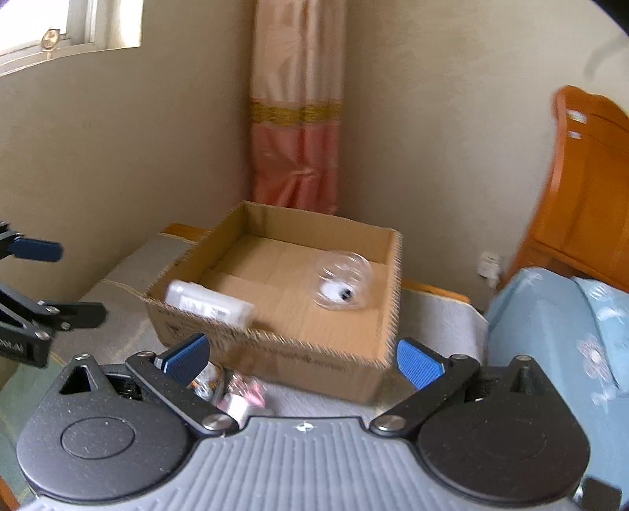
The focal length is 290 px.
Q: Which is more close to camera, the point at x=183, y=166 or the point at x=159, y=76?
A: point at x=159, y=76
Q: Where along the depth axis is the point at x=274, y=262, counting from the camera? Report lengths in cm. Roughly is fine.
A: 43
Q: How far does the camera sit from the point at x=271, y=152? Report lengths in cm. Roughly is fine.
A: 72
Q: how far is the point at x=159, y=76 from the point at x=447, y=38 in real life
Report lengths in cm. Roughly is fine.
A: 82
